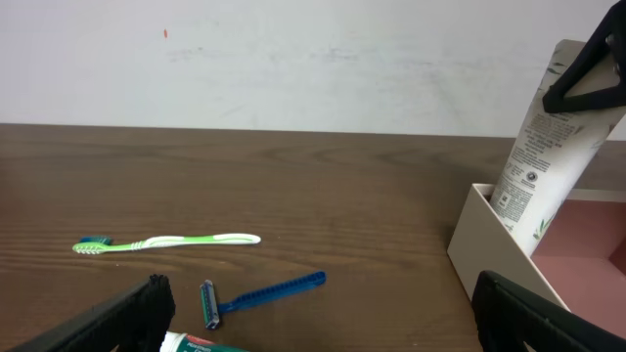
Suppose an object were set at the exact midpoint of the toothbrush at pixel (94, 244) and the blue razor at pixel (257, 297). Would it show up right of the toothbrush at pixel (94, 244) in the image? yes
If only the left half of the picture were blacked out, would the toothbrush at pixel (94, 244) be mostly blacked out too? yes
